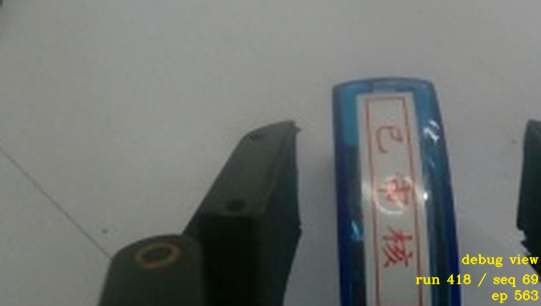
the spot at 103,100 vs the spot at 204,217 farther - The spot at 103,100.
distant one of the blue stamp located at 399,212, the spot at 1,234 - The spot at 1,234.
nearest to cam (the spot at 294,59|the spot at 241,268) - The spot at 241,268.
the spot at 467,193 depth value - 5.5 in.
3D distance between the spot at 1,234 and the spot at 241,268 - 4.2 in.
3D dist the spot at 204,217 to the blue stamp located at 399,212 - 1.2 in.
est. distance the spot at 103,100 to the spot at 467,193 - 4.2 in.
